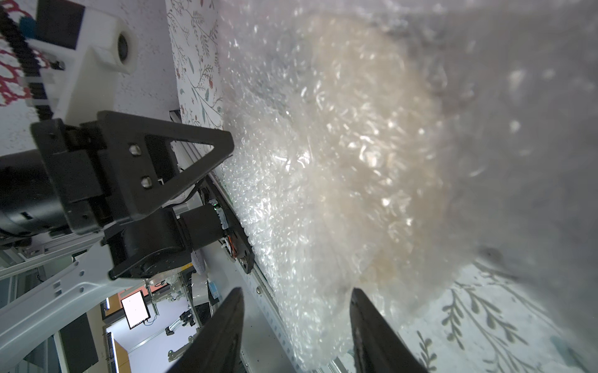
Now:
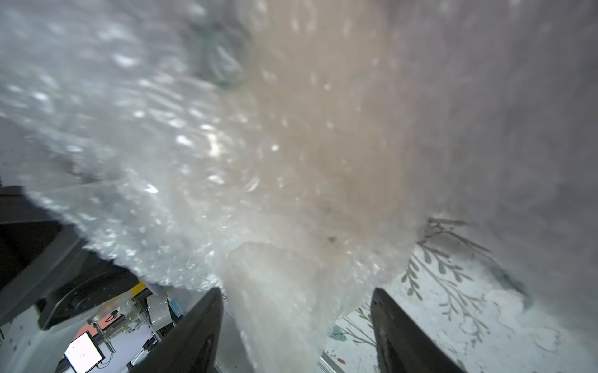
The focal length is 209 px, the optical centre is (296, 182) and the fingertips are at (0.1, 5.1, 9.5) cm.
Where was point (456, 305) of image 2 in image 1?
[504, 366]
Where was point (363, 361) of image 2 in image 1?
out of view
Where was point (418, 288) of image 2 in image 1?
[460, 336]
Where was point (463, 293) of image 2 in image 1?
[514, 355]
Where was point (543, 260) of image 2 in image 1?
out of view
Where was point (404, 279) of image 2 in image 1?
[445, 322]
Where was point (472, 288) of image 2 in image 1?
[526, 353]
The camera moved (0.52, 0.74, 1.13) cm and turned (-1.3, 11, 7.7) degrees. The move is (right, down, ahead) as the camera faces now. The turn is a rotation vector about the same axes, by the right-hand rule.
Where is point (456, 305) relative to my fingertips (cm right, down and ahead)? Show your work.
Same point in image 1: (504, 366)
Lens distortion: small
Corrected for the turn = (504, 366) rotated by (1.3, -11, -7.7) degrees = (451, 309)
Disparity in x = 451 - 456 = -5 px, too small to triangulate
Depth by eye ≈ 10.9 cm
Right of the camera ≈ 8.3 cm
Down from the camera ≈ 6.0 cm
From the fingertips = (right, down, depth) - fingertips = (8.3, 6.0, 10.9) - (0.1, 5.1, 9.5) = (8.2, 0.9, 1.4) cm
Would closing now pinch that exact spot? no
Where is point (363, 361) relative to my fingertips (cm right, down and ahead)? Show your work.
Same point in image 1: out of view, so can't triangulate
Depth by eye ≈ 17.6 cm
Right of the camera ≈ 5.7 cm
Down from the camera ≈ 14.1 cm
From the fingertips = (right, down, depth) - fingertips = (5.7, 14.1, 17.6) - (0.1, 5.1, 9.5) = (5.6, 9.0, 8.1) cm
Would closing now pinch that exact spot? no
